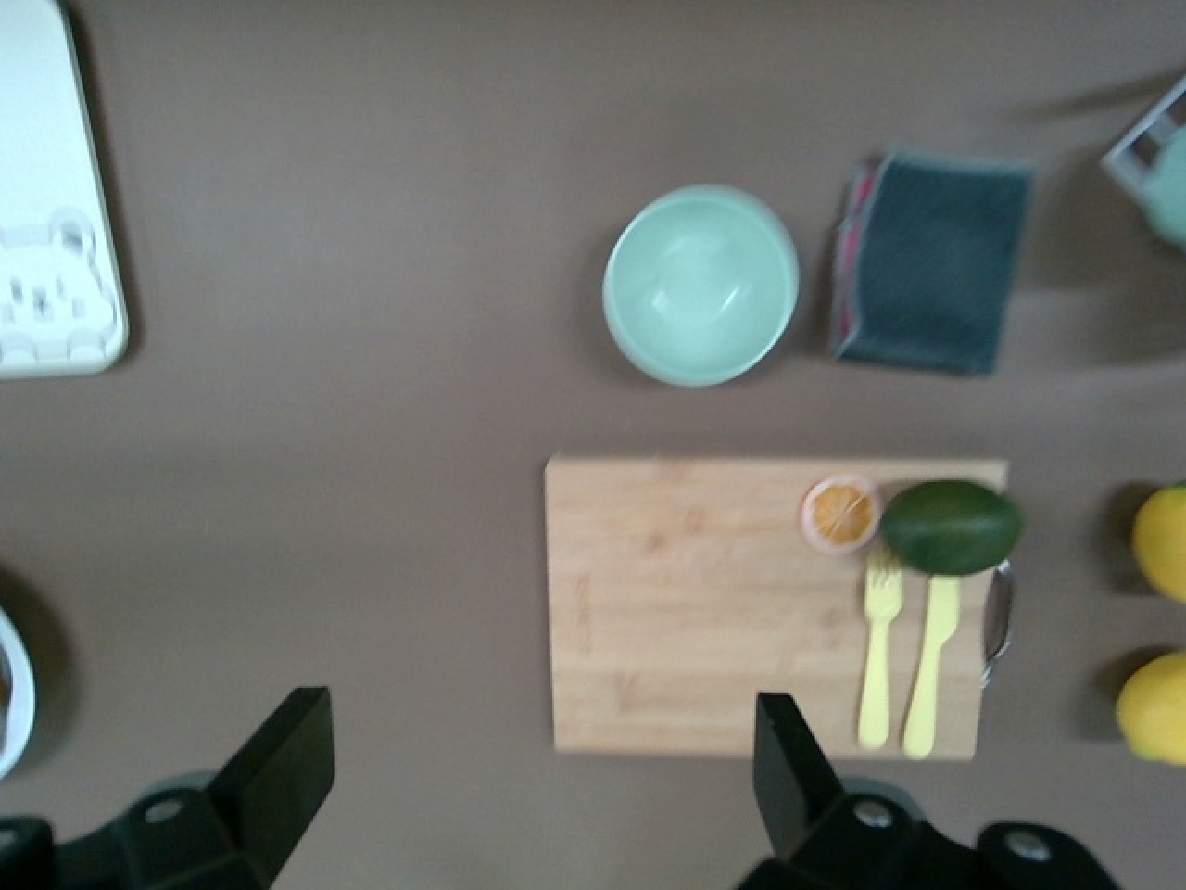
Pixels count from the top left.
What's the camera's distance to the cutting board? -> The depth is 21.3 inches.
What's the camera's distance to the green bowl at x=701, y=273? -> The depth is 19.3 inches.
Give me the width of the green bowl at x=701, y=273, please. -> 4.8 inches or so.
